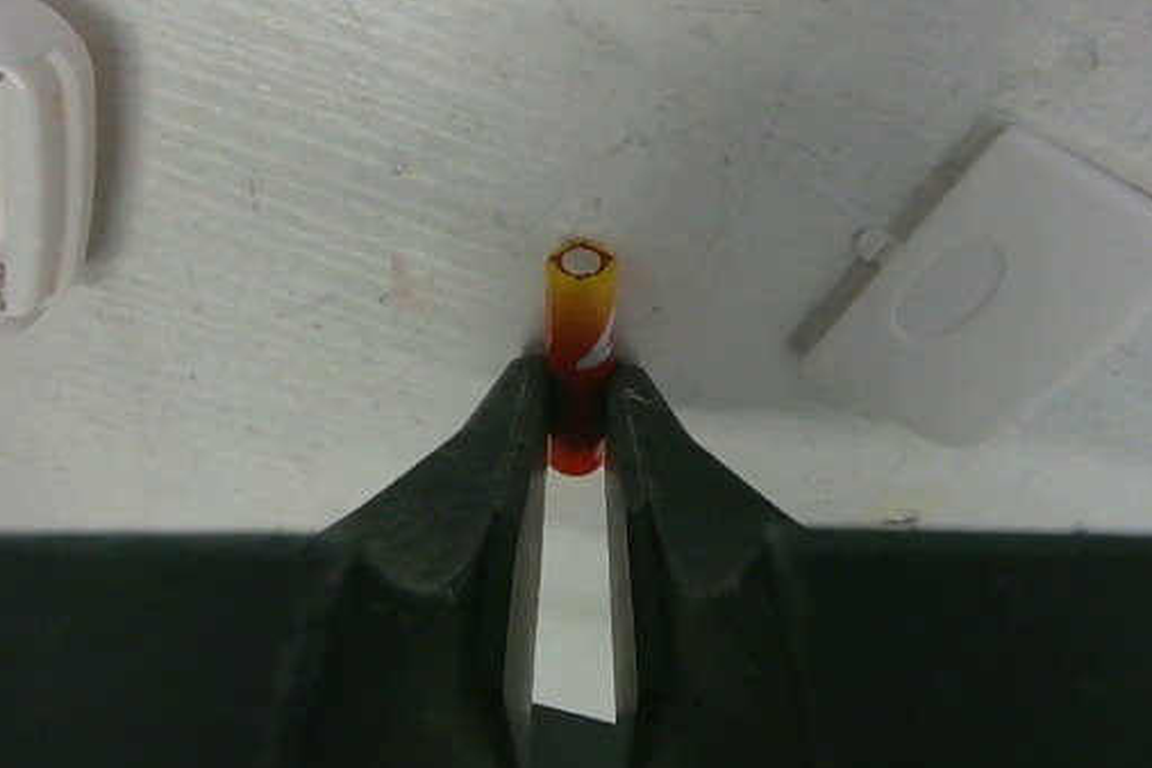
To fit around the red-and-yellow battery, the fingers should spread 0.01 m.
